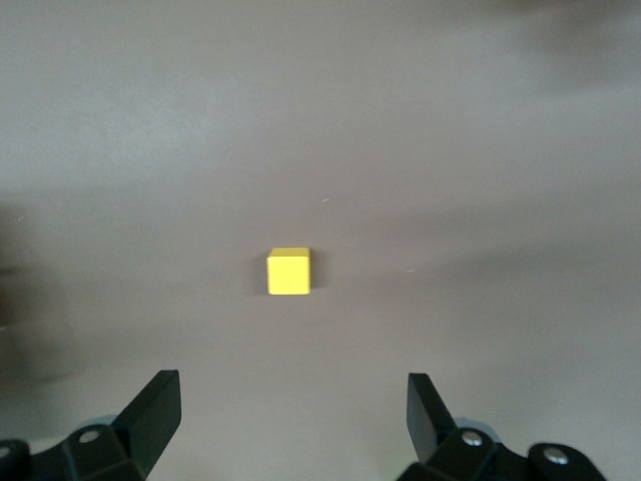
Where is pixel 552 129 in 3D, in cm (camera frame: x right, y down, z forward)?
(29.3, -14.3, 49.0)

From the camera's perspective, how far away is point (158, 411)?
0.130 m

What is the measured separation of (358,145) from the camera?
1.623 ft

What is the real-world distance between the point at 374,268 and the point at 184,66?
0.352 metres

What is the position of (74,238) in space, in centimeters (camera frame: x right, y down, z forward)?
(-33.7, -0.4, 52.1)

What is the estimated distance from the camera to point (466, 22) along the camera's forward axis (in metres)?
0.462

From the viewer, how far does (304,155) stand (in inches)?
19.58

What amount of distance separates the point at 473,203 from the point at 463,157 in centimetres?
6.2

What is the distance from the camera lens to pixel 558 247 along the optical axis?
20.66 inches

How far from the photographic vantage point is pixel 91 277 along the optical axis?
0.534m

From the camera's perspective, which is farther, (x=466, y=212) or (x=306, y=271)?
(x=466, y=212)

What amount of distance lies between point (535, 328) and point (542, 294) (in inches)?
2.04

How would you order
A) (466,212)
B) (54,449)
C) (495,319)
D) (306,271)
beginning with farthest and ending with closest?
1. (495,319)
2. (466,212)
3. (306,271)
4. (54,449)

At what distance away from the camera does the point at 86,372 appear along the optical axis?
567mm

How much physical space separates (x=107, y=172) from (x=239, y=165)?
0.174 metres

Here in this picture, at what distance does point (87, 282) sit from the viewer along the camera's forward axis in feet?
1.755

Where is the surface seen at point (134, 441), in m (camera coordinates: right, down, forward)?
(-0.057, 0.060, 0.115)

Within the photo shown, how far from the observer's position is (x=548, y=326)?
0.551 m

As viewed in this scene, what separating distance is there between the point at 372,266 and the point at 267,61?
0.293 metres

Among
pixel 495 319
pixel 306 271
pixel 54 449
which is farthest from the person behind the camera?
pixel 495 319

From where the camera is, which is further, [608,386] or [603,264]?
[608,386]

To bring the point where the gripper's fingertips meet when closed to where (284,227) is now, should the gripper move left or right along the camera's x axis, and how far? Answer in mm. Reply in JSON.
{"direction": "left", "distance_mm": 40}

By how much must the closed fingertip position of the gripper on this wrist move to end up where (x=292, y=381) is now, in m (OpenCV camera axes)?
(-0.034, 0.145, 0.406)

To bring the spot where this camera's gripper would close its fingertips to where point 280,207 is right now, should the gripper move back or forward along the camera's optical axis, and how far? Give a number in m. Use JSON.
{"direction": "forward", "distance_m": 0.349}

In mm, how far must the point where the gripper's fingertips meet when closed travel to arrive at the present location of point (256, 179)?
376

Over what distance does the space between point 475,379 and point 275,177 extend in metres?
0.410

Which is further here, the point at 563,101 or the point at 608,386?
the point at 608,386
